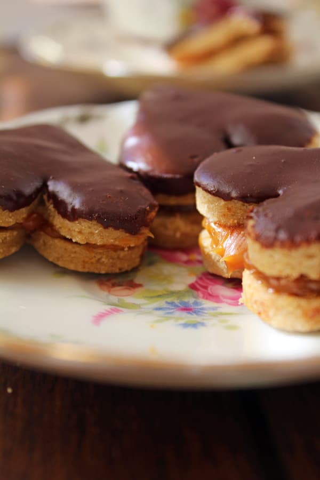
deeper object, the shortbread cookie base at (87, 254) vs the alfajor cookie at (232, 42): alfajor cookie
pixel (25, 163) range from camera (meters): 0.244
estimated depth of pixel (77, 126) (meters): 0.321
